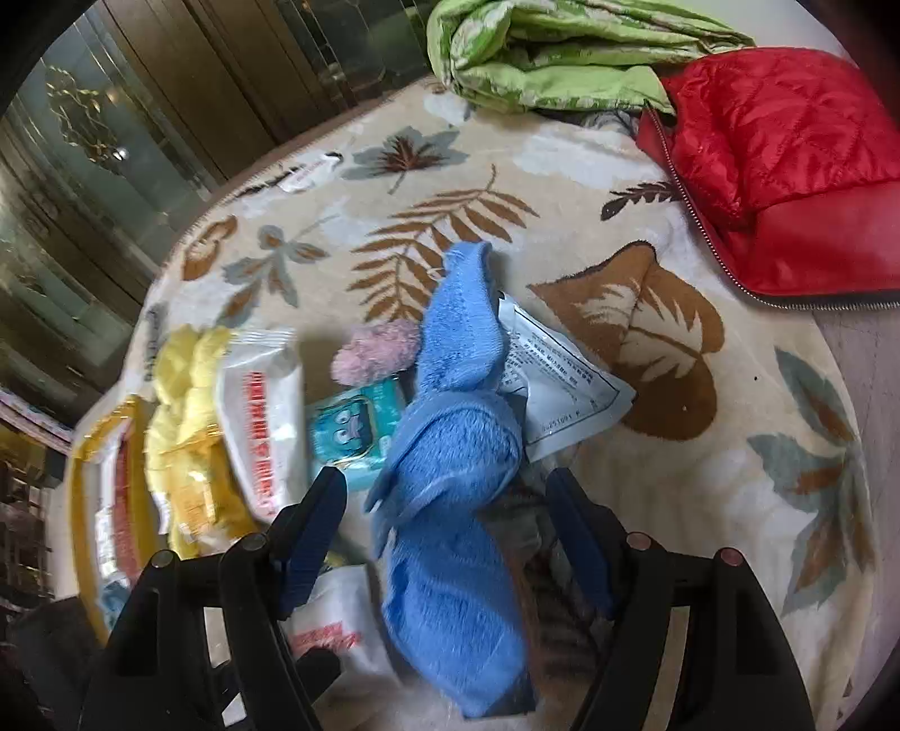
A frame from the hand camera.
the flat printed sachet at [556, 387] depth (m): 0.15
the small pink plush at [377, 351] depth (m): 0.17
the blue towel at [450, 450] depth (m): 0.12
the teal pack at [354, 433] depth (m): 0.17
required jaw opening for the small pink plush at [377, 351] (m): 0.03
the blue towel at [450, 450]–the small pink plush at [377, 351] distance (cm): 7
